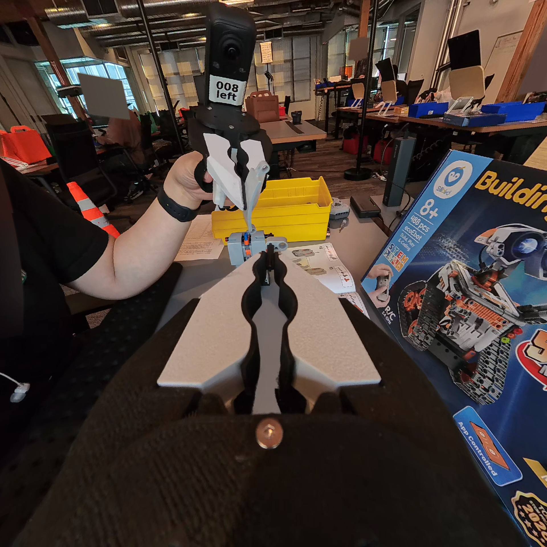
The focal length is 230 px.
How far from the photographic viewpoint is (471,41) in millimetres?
1656

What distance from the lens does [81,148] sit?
78.77 inches

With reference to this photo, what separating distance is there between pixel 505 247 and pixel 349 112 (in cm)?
477.8

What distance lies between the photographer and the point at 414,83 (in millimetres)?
3638

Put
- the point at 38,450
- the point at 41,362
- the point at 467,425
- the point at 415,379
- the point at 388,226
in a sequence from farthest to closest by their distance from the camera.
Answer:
1. the point at 388,226
2. the point at 41,362
3. the point at 38,450
4. the point at 467,425
5. the point at 415,379

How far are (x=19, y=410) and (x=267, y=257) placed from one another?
374 mm

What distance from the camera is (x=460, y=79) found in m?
1.884

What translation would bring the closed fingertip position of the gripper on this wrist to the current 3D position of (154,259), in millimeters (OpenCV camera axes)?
(-200, -10, 235)

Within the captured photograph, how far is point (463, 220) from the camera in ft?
0.839

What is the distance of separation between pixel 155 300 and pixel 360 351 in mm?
432

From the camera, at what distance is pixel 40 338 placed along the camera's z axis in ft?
1.007

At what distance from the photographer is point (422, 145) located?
2.747m

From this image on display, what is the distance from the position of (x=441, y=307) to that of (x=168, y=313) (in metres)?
0.419

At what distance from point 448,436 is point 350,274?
40.2 cm

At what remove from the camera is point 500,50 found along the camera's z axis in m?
4.201

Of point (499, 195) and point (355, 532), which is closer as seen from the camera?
point (355, 532)

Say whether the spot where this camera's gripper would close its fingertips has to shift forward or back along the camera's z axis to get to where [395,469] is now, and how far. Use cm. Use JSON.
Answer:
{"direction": "back", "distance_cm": 10.8}

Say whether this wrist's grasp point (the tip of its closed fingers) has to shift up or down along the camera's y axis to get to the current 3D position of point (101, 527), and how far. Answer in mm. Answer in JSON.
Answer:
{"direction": "down", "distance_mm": 56}

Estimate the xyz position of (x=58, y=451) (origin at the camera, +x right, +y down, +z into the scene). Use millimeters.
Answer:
(-228, 189, 243)

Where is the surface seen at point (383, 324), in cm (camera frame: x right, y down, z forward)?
(17.2, 8.0, 35.9)

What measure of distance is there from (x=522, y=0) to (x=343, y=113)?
3236 mm

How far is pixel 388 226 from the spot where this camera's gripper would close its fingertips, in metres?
0.556

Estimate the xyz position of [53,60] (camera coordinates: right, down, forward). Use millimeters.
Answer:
(-4509, -4363, 4695)

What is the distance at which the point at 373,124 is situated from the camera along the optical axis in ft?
10.447

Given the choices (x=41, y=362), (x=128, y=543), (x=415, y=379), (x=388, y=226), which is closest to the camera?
(x=128, y=543)

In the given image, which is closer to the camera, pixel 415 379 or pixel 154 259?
pixel 415 379
